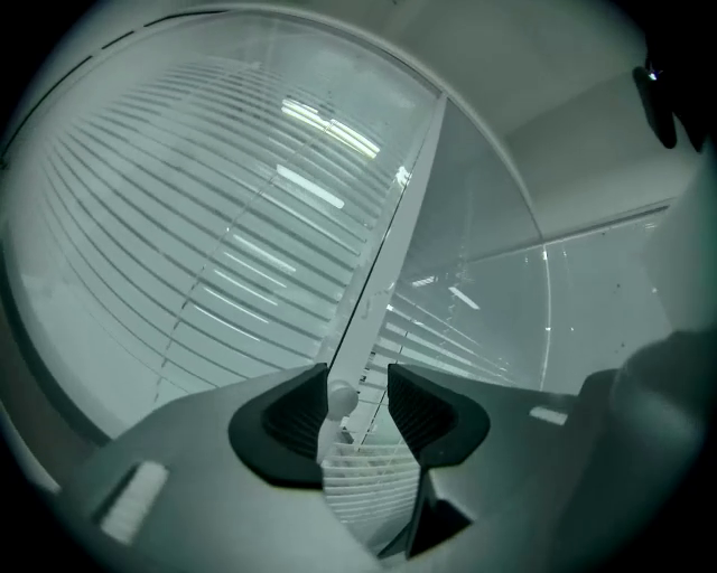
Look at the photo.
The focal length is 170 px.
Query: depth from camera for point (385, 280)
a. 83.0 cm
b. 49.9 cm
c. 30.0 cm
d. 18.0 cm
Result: d
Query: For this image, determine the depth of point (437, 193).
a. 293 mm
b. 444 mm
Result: a
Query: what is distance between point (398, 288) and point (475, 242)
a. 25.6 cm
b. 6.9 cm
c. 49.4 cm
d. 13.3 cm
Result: a
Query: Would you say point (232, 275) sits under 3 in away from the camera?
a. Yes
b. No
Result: b
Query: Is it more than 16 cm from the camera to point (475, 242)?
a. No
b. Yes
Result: b
